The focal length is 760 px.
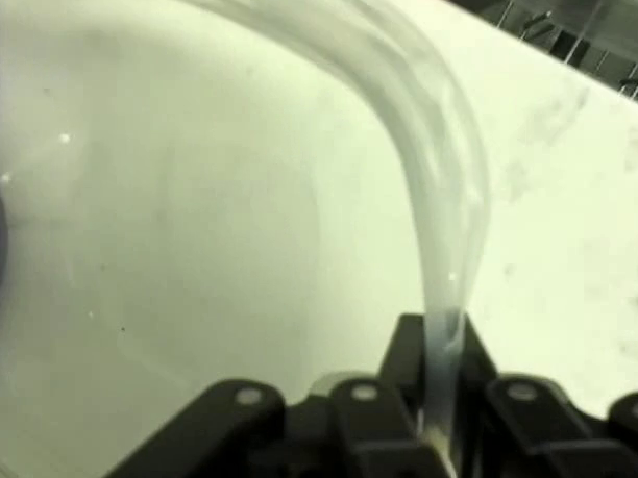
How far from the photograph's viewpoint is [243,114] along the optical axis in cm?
24.5

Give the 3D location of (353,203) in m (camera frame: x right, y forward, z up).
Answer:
(0.011, 0.248, 0.011)

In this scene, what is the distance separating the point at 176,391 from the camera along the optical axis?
0.270 metres

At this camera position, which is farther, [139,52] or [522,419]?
[139,52]

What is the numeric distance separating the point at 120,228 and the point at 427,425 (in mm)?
168

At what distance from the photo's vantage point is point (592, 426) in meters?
0.125

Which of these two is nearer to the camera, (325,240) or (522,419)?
(522,419)

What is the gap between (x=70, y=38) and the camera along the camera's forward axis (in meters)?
0.240

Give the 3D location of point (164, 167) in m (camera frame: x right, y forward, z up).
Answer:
(-0.051, 0.253, 0.024)

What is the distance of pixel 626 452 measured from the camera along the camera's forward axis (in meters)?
0.104

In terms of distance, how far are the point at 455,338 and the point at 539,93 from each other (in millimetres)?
118

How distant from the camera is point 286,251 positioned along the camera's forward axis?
0.255 metres

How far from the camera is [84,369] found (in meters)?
0.271

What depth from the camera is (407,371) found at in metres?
0.142

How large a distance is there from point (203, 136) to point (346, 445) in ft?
0.518

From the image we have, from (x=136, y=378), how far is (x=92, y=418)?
2.4cm

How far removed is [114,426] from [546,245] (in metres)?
0.164

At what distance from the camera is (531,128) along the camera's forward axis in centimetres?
24.4

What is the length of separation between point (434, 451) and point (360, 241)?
0.150 meters

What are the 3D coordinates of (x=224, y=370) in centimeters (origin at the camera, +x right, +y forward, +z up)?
(-3.3, 26.6, -4.6)

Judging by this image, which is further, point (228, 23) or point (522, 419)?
point (228, 23)
